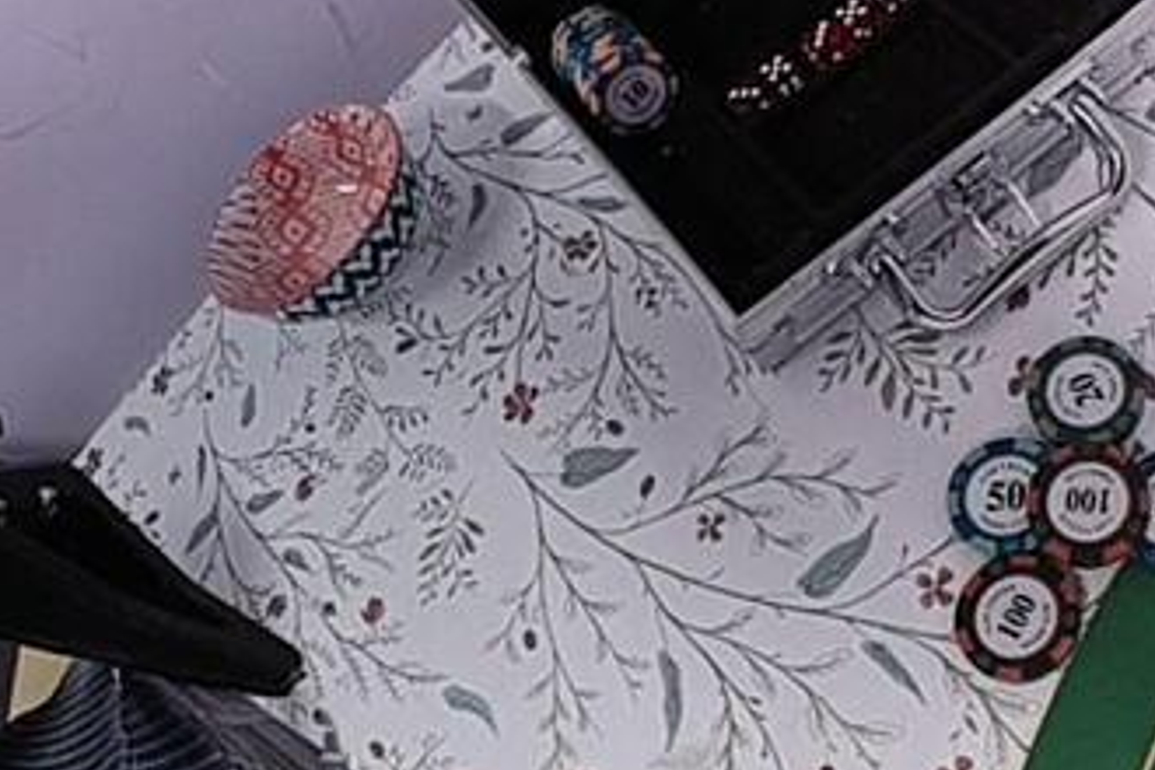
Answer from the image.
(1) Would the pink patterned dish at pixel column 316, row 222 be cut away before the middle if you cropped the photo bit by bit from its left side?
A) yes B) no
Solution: A
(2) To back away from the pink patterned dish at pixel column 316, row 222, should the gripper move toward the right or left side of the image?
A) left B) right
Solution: B
